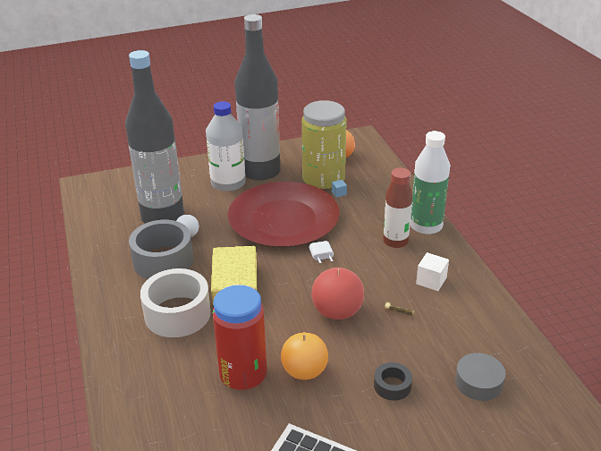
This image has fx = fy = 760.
* **point 270,162 z distance from camera (feet):** 4.6
* **line length the cube at 432,271 to the cylinder at 479,377 (feet):** 0.7
* **the jar at 324,143 vs point 249,280 closest:** point 249,280
